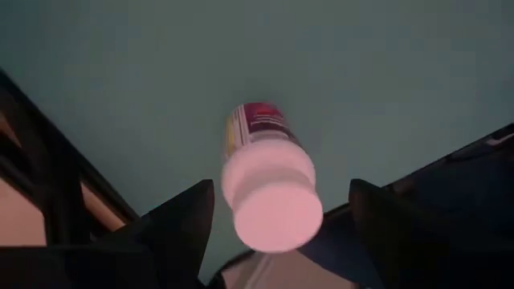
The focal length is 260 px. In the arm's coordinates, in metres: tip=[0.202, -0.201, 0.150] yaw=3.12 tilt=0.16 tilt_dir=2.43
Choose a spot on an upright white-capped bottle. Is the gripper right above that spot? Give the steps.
Upright white-capped bottle: pixel (269, 201)
Spot straight below the gripper: (268, 150)
Error right in the picture ≈ -0.003 m
Error up in the picture ≈ -0.020 m
Picture right, in the arm's axes = (cos(yaw), sin(yaw)) = (cos(3.12), sin(3.12)) = (-1.000, 0.022)
Picture up, in the arm's axes = (-sin(yaw), cos(yaw)) = (-0.022, -1.000)
Move = error right × picture right + error up × picture up = -0.003 × (-1.000, 0.022) + (-0.020) × (-0.022, -1.000) = (0.003, 0.020) m
Target = tip + move = (0.202, -0.201) + (0.003, 0.020) = (0.205, -0.181) m
Length of the move = √(0.003² + 0.020²) = 0.02022 m
Lined up (within 0.02 m)? 0.02022 ≥ 0.02, so no
